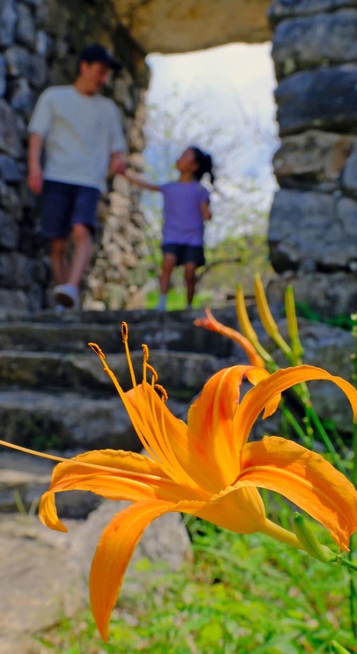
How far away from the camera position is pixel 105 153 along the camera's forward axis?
3.98 m

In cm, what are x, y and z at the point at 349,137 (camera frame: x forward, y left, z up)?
(270, -83, 92)

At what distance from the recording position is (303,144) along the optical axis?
9.06ft

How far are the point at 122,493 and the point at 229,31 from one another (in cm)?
547

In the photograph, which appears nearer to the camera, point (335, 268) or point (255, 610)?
point (255, 610)

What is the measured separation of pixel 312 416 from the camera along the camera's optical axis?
78 cm

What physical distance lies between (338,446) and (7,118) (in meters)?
3.21

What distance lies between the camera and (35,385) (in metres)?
2.44

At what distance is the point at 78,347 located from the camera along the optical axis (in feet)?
8.40

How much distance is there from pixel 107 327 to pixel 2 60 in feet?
7.81

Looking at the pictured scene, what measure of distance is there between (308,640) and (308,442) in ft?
1.10

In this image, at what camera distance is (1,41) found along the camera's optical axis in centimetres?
381

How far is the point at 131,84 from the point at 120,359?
4.23 meters

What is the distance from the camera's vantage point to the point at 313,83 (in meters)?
2.75

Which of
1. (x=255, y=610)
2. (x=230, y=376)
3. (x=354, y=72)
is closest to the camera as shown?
(x=230, y=376)

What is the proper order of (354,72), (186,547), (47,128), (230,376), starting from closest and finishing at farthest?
(230,376) < (186,547) < (354,72) < (47,128)

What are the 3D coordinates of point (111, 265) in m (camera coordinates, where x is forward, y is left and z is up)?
(5.59, 0.69, 0.63)

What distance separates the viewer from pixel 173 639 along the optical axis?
1.01 meters

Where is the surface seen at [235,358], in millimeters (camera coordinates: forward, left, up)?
(2305, -239, -133)

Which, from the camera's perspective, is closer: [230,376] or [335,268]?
[230,376]

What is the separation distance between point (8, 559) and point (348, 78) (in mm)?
2568

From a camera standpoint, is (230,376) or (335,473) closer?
(335,473)

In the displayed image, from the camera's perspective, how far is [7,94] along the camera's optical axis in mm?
3979
